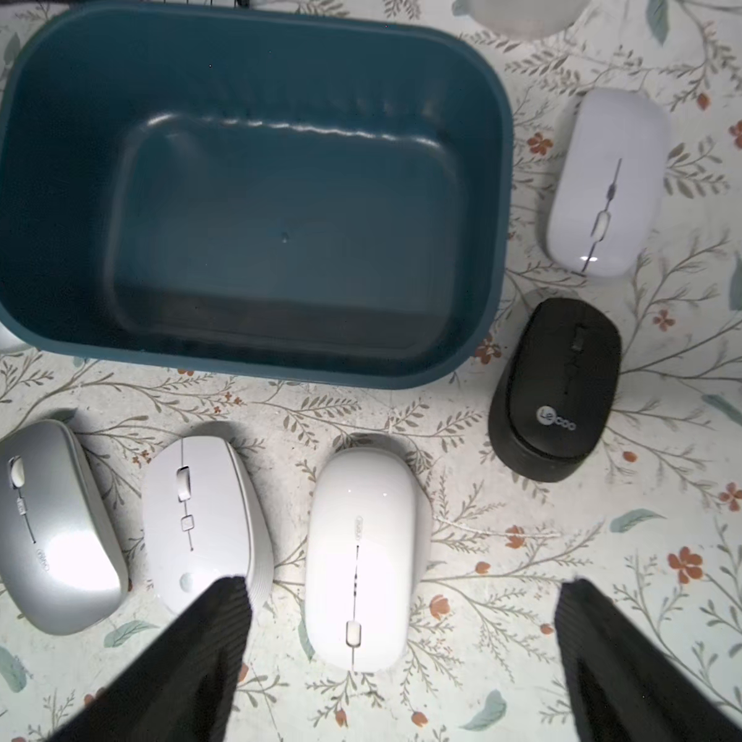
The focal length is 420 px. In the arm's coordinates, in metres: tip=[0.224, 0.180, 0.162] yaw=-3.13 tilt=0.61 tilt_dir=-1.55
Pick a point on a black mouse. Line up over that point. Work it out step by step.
Black mouse: pixel (555, 392)
Where the gripper would land: (412, 502)
Error right in the image ≈ 0.077 m
Error up in the image ≈ 0.055 m
Image right, in the arm's axes = (cos(yaw), sin(yaw)) = (cos(-3.13), sin(-3.13)) = (-1.000, -0.012)
Image up, in the arm's axes = (-sin(yaw), cos(yaw)) = (0.012, -1.000)
Move = error right × image right + error up × image up = 0.077 × (-1.000, -0.012) + 0.055 × (0.012, -1.000) = (-0.076, -0.056) m
Goal = tip + move = (0.224, 0.180) + (-0.076, -0.056) = (0.148, 0.124) m
Length of the move = √((-0.076)² + (-0.056)²) = 0.094 m
Lined up before the move (within 0.02 m)? 0.094 ≥ 0.02, so no
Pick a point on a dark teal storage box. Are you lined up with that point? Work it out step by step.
Dark teal storage box: pixel (250, 174)
Where the gripper would land: (412, 502)
Error right in the image ≈ -0.101 m
Error up in the image ≈ 0.180 m
Image right, in the arm's axes = (cos(yaw), sin(yaw)) = (cos(-3.13), sin(-3.13)) = (-1.000, -0.012)
Image up, in the arm's axes = (-sin(yaw), cos(yaw)) = (0.012, -1.000)
Move = error right × image right + error up × image up = -0.101 × (-1.000, -0.012) + 0.180 × (0.012, -1.000) = (0.103, -0.179) m
Goal = tip + move = (0.224, 0.180) + (0.103, -0.179) = (0.327, 0.001) m
Length of the move = √(0.103² + (-0.179)²) = 0.207 m
Lined up (within 0.02 m)? 0.207 ≥ 0.02, so no
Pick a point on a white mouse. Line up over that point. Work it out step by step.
White mouse: pixel (613, 174)
Where the gripper would land: (412, 502)
Error right in the image ≈ 0.114 m
Error up in the image ≈ 0.173 m
Image right, in the arm's axes = (cos(yaw), sin(yaw)) = (cos(-3.13), sin(-3.13)) = (-1.000, -0.012)
Image up, in the arm's axes = (-sin(yaw), cos(yaw)) = (0.012, -1.000)
Move = error right × image right + error up × image up = 0.114 × (-1.000, -0.012) + 0.173 × (0.012, -1.000) = (-0.112, -0.174) m
Goal = tip + move = (0.224, 0.180) + (-0.112, -0.174) = (0.112, 0.006) m
Length of the move = √((-0.112)² + (-0.174)²) = 0.207 m
Lined up before the move (within 0.02 m)? 0.207 ≥ 0.02, so no
